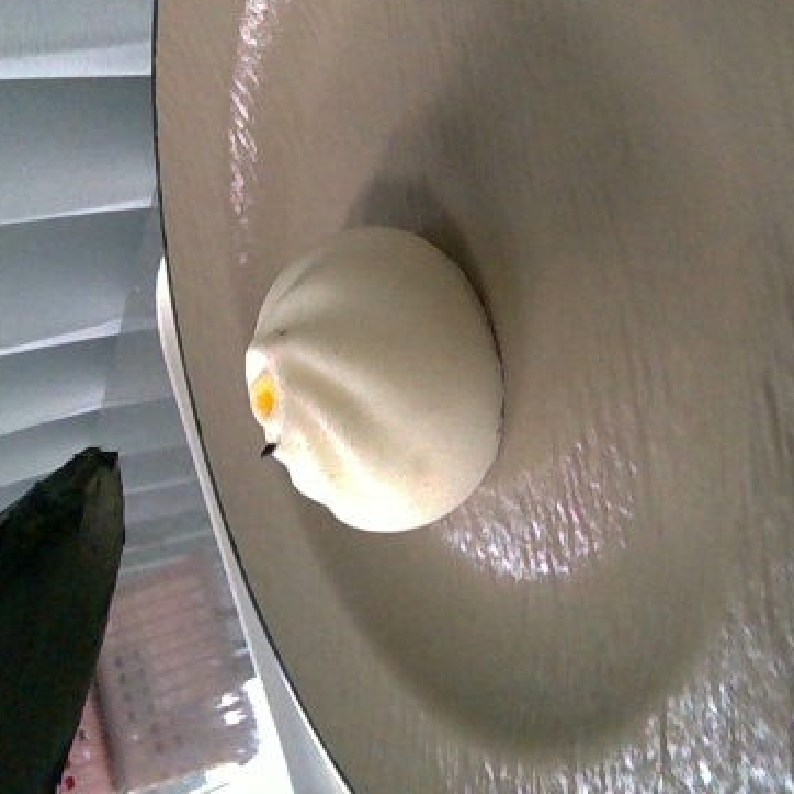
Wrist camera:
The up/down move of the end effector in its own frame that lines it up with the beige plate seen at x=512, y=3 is 0.041 m up.
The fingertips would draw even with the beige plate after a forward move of 0.055 m.
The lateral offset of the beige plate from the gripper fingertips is 0.010 m to the right.
